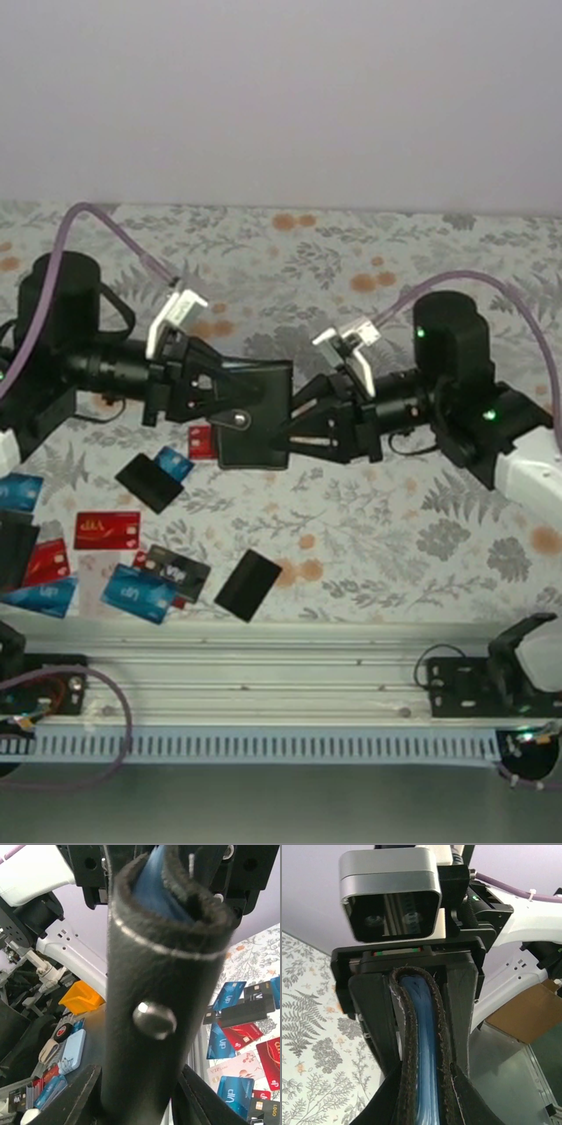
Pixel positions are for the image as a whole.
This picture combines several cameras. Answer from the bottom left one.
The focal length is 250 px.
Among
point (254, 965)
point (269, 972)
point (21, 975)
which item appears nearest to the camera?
point (269, 972)

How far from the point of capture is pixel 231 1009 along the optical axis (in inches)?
20.20

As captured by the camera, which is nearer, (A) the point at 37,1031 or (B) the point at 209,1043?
(B) the point at 209,1043

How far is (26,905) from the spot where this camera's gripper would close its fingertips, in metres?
0.38

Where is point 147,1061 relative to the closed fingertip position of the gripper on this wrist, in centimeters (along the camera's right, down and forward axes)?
(0.1, -1.7, -3.7)

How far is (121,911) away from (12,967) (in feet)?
12.82

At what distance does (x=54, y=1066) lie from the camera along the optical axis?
29.19 inches

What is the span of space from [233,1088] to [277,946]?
1.133 feet

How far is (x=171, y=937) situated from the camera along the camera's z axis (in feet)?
0.13

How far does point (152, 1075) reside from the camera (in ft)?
0.20

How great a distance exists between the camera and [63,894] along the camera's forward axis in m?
0.70

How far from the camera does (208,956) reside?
42mm

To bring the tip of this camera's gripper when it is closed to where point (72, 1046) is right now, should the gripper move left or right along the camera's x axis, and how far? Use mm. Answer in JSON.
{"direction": "left", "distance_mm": 207}

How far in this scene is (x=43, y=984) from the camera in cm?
143.5

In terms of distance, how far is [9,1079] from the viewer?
5.875 feet

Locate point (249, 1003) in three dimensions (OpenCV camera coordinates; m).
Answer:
(0.215, 0.036, 0.495)

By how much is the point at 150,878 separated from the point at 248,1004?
1.630 feet

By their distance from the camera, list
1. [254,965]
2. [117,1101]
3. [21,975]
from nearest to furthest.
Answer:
1. [117,1101]
2. [254,965]
3. [21,975]

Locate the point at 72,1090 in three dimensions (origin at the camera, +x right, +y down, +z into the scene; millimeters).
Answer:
(-19, 29, 69)

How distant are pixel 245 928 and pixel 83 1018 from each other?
596 millimetres

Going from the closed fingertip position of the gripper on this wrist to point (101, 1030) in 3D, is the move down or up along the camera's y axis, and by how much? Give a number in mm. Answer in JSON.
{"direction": "down", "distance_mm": 105}

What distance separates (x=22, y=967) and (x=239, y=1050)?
11.965ft

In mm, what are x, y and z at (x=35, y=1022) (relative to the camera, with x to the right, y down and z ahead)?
(-972, 344, 2299)

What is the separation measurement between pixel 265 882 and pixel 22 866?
10.97 inches

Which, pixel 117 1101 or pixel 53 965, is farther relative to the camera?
pixel 53 965

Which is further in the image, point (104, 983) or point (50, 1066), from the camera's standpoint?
point (50, 1066)

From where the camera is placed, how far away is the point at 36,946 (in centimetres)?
41.8
